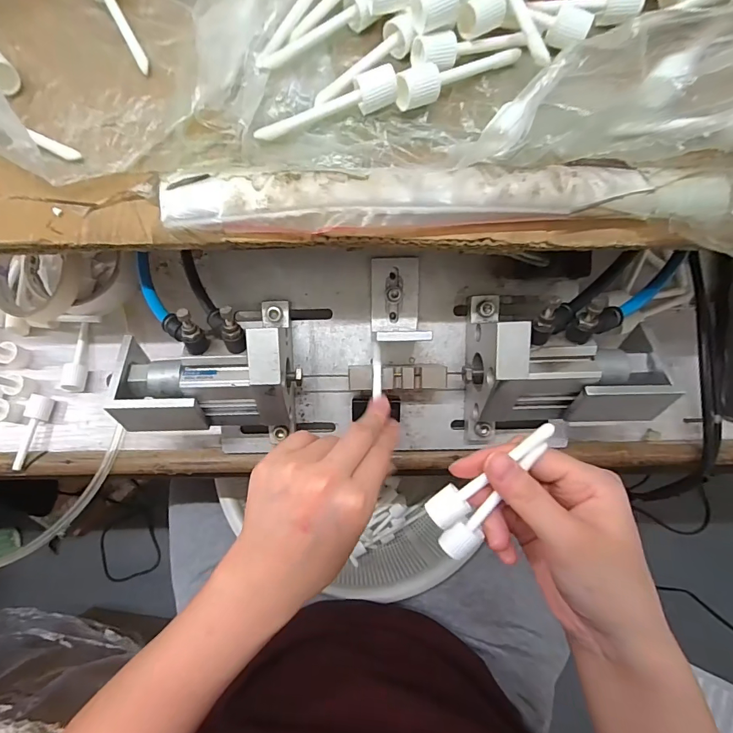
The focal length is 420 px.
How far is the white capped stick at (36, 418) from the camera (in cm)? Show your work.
Opposite edges: (43, 395), (14, 472)
Real span ≈ 7.0 cm
Apparent span = √((43 − 14)² + (472 − 395)²) = 82 px
Distance = focal length × real span / apparent span = 420 × 7.0 / 82 = 35.9 cm
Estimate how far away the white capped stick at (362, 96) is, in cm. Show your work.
Opposite edges: (254, 136), (397, 81)
Real span ≈ 8.5 cm
Apparent span = √((397 − 254)² + (136 − 81)²) = 153 px
Distance = focal length × real span / apparent span = 420 × 8.5 / 153 = 23.3 cm
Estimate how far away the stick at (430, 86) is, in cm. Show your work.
Opposite edges: (397, 93), (521, 51)
Real span ≈ 7.5 cm
Apparent span = √((521 − 397)² + (93 − 51)²) = 131 px
Distance = focal length × real span / apparent span = 420 × 7.5 / 131 = 24.0 cm
